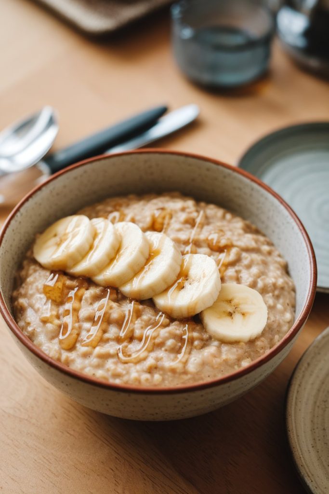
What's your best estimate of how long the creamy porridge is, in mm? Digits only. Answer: 126
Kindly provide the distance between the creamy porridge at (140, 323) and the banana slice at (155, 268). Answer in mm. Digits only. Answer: 27
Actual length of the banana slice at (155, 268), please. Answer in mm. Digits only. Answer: 32
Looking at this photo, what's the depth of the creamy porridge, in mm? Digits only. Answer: 355
